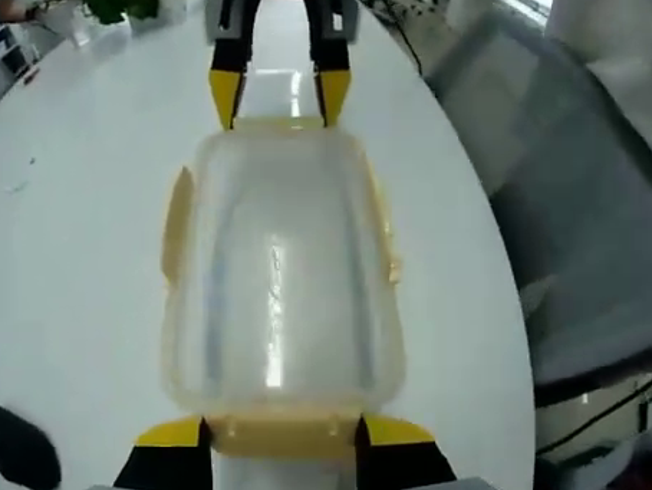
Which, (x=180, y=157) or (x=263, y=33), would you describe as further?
(x=263, y=33)

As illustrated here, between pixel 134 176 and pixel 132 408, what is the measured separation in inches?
9.02

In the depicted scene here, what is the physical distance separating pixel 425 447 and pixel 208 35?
240 millimetres

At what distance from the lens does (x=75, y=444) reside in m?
0.13

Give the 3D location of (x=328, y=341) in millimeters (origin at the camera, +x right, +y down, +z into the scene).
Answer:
(2, 58, 178)

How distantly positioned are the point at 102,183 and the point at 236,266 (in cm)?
20.9

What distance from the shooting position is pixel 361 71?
0.40 m

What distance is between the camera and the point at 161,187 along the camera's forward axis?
0.853 feet

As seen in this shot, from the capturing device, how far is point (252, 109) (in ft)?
1.08

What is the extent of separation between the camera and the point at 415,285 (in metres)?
0.23

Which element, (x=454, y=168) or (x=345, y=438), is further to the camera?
(x=454, y=168)

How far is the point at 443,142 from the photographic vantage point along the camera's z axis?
1.061 feet

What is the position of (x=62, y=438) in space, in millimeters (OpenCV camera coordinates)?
(-202, 149, 132)

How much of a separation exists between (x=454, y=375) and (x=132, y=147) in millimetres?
394

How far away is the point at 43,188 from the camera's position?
0.847 feet

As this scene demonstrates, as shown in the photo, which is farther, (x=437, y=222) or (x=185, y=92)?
(x=185, y=92)

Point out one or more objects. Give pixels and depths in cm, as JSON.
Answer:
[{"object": "white table", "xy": [32, 259], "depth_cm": 20.8}]

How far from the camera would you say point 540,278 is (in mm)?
235
